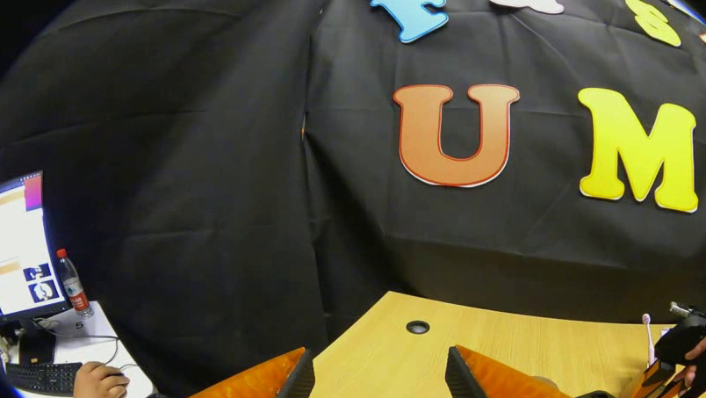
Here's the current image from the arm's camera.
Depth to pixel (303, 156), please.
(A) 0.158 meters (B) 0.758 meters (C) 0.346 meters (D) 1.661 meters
B
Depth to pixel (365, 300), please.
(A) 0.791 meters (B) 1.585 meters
A
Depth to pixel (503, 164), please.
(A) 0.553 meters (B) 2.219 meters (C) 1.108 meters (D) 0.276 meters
A
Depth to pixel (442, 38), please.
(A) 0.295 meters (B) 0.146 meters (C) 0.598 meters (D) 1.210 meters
C
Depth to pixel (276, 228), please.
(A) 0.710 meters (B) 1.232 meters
A
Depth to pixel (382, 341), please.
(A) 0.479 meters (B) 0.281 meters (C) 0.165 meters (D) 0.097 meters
A
